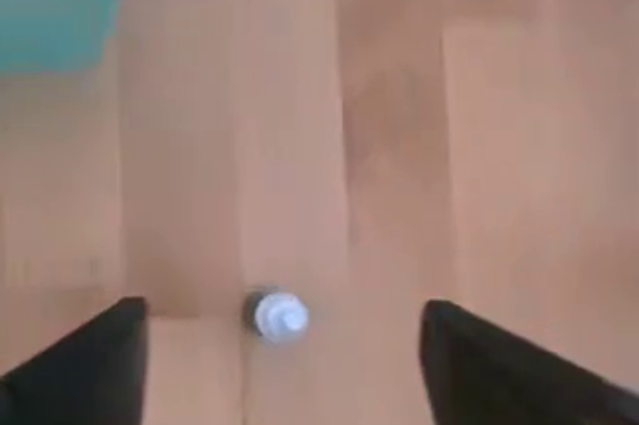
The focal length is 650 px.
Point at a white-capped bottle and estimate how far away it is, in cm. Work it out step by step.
Pixel: (277, 313)
Edges: (269, 340), (281, 290)
Size in pixels = √((281 - 269)² + (340 - 290)²) = 51 px
Physical size ≈ 1.9 cm
Depth = focal length × physical size / size in pixels = 650 × 1.9 / 51 = 24.2 cm
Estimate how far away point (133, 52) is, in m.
0.262
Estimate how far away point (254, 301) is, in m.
0.262
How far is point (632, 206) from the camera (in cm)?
29.0
